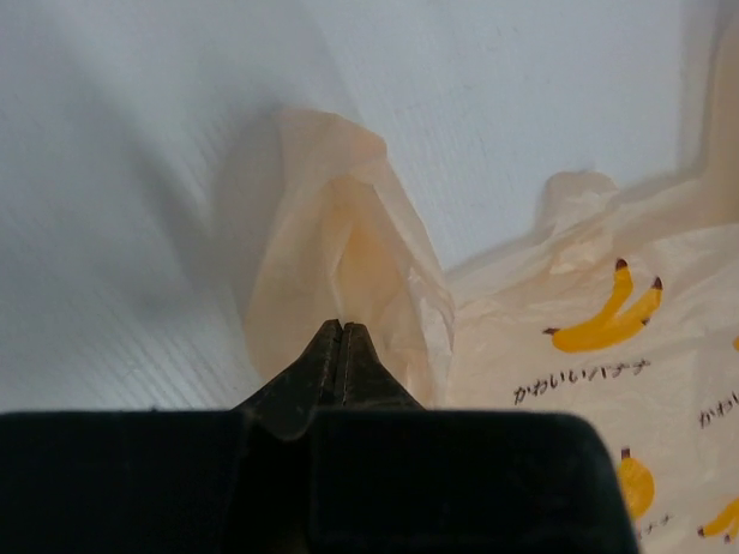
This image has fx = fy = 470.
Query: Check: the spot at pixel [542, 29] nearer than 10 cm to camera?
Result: No.
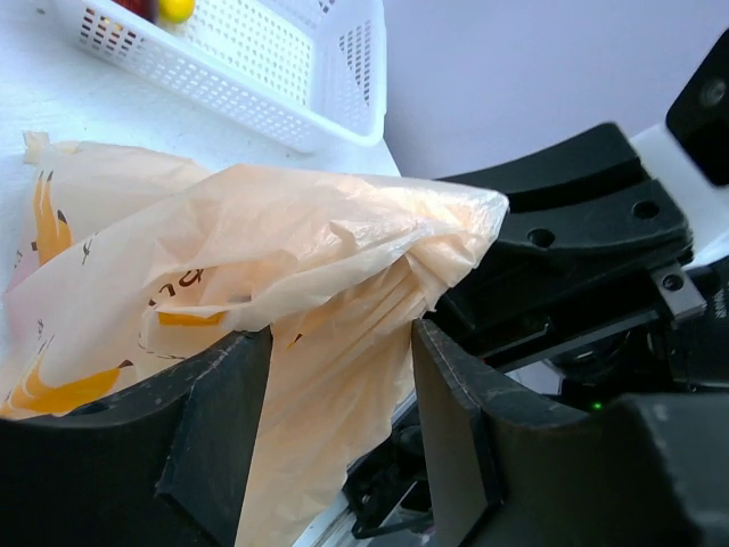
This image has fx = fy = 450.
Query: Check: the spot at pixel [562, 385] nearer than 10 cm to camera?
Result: No.
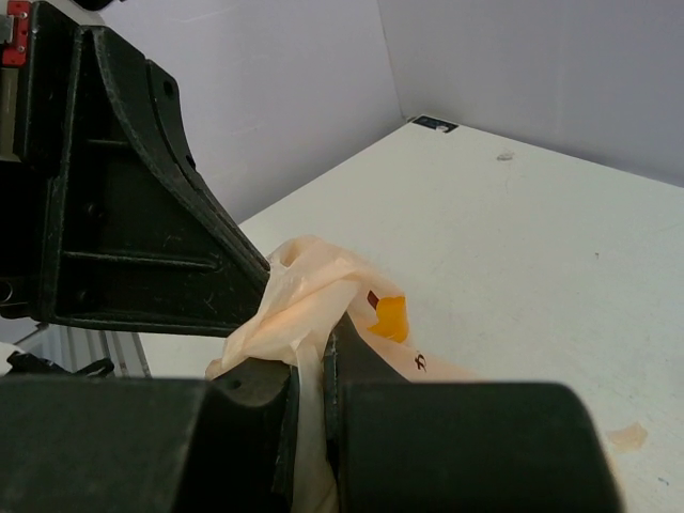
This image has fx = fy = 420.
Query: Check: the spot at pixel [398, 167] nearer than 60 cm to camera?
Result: No.
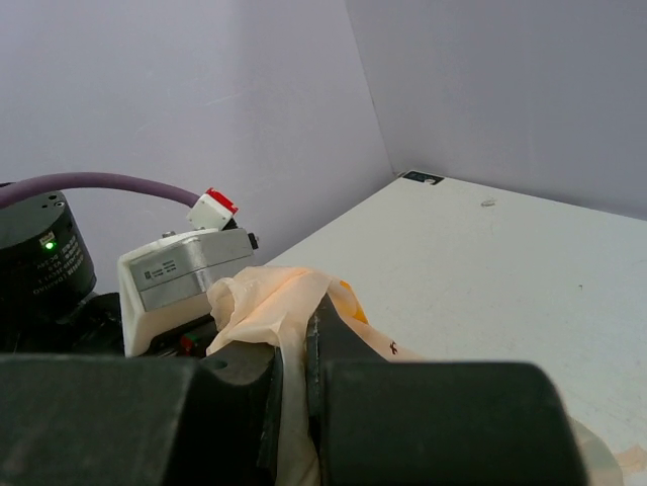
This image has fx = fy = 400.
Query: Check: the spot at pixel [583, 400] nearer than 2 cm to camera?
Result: No.
